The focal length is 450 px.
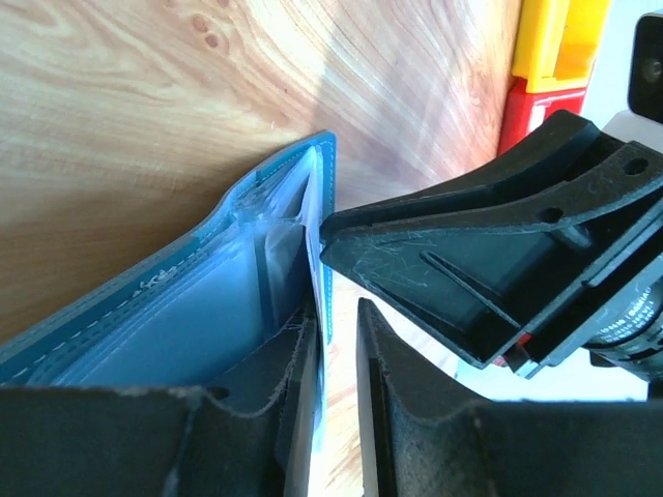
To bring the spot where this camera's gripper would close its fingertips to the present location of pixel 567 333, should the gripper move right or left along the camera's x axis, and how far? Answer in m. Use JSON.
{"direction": "right", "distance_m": 0.089}

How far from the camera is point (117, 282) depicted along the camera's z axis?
0.096 m

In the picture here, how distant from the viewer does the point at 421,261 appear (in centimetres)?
16.5

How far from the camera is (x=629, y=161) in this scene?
0.498ft

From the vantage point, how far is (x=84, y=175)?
0.305 ft

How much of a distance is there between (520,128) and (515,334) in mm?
404

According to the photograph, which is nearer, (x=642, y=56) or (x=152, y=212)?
(x=152, y=212)

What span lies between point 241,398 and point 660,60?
0.200 meters

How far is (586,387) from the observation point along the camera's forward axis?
27.48 inches

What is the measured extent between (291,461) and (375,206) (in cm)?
12.8

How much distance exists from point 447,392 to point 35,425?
5.9 cm

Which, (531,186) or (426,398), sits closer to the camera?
(426,398)

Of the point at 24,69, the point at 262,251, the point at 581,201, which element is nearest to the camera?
the point at 24,69

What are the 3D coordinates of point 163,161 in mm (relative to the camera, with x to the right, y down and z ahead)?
(-41, -21, 110)

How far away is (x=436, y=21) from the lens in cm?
25.2

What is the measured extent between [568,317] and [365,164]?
11.0cm

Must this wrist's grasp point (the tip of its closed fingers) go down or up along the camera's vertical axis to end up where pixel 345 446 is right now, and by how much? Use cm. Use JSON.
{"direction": "down", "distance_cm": 11.6}

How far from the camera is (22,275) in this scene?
87mm

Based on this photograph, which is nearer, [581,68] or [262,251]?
[262,251]

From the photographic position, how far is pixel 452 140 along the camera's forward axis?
346mm

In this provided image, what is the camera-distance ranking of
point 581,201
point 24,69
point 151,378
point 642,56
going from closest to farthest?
1. point 24,69
2. point 151,378
3. point 581,201
4. point 642,56

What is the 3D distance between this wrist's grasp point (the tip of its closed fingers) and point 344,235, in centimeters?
2.6

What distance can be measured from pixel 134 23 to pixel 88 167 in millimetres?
32

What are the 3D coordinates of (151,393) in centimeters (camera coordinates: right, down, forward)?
(-1.3, 1.1, 3.3)

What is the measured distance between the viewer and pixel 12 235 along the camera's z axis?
0.084 m

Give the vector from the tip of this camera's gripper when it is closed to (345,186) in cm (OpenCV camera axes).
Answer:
(0.4, -4.7, 5.3)

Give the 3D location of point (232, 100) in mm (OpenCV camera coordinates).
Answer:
(-28, -41, 126)
